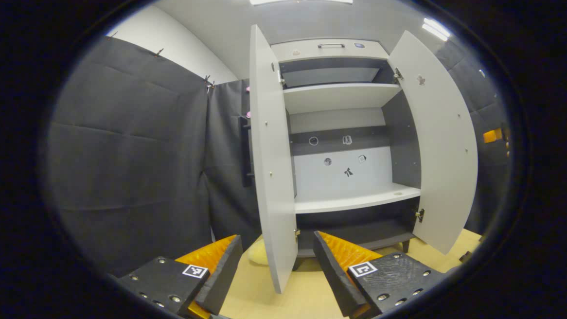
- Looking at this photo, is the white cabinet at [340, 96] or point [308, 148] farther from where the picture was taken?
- My answer is point [308, 148].
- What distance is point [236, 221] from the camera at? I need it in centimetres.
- Maybe 102.9cm.
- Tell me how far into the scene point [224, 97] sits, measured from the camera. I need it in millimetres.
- It's about 1181mm away.
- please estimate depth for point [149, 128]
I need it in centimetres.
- I'd say 64.6cm.
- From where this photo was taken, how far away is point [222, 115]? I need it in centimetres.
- It's roughly 115.6cm from the lens.
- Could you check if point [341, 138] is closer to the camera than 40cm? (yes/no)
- no
